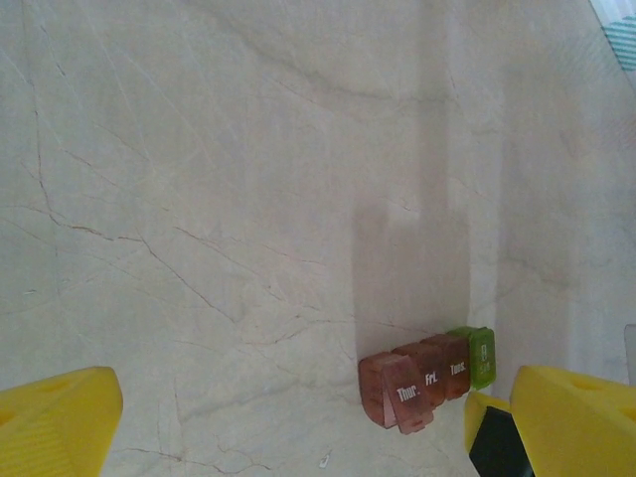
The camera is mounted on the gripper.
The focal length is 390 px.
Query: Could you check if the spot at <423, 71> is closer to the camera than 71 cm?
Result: Yes
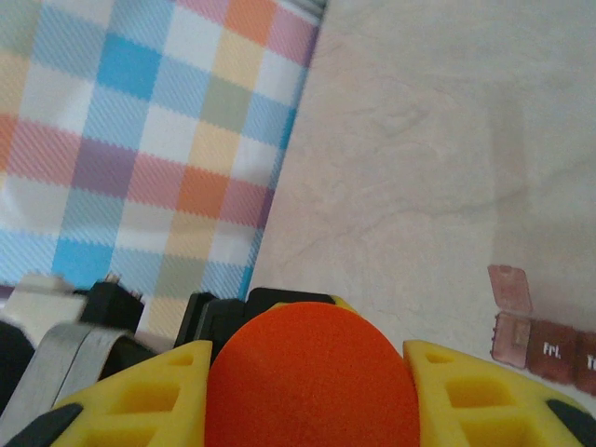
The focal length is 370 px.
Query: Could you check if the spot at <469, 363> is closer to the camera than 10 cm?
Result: Yes
